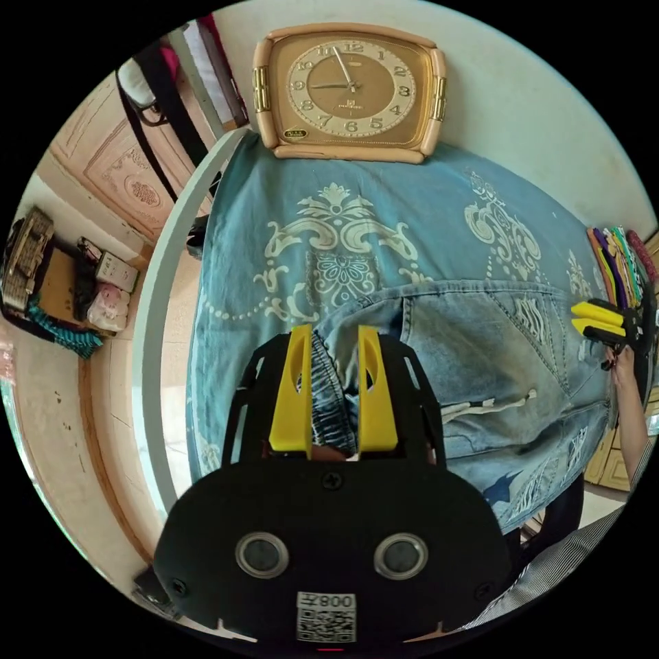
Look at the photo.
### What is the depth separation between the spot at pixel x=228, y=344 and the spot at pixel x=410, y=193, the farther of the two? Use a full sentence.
Compared with the spot at pixel x=228, y=344, the spot at pixel x=410, y=193 is farther from the lens by 0.046 metres.

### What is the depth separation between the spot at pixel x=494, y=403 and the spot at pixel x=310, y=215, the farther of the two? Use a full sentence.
Compared with the spot at pixel x=494, y=403, the spot at pixel x=310, y=215 is farther from the lens by 0.085 metres.

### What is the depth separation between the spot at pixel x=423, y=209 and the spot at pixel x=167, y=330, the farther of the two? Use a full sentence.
Compared with the spot at pixel x=423, y=209, the spot at pixel x=167, y=330 is farther from the lens by 0.640 metres.

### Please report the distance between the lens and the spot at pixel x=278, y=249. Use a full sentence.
The z-distance from the camera to the spot at pixel x=278, y=249 is 0.310 metres.

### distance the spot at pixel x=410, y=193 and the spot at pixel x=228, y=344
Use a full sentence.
The direct distance between the spot at pixel x=410, y=193 and the spot at pixel x=228, y=344 works out to 0.468 metres.

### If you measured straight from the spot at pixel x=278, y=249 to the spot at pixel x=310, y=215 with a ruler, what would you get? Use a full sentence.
Going straight from the spot at pixel x=278, y=249 to the spot at pixel x=310, y=215 covers 0.092 metres.

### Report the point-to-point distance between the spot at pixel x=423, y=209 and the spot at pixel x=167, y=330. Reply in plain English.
Straight-line distance, the spot at pixel x=423, y=209 to the spot at pixel x=167, y=330: 1.413 metres.

